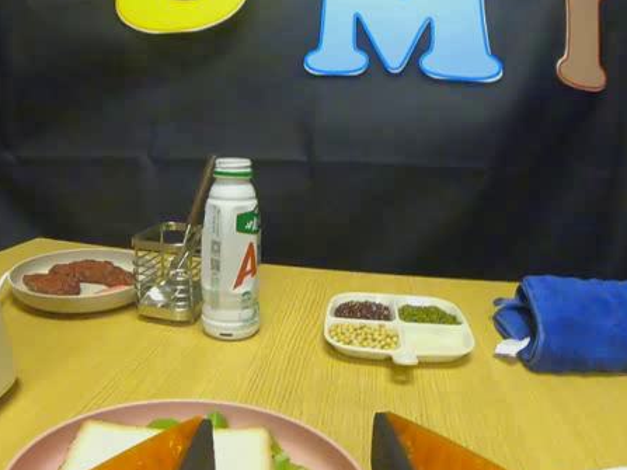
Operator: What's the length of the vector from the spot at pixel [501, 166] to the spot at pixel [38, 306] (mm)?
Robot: about 793mm
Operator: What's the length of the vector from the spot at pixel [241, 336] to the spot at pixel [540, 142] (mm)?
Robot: about 688mm
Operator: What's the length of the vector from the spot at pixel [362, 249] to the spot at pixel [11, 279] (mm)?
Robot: about 588mm
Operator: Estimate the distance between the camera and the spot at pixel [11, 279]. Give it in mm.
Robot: about 501mm
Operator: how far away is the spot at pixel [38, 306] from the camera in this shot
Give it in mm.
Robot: about 469mm
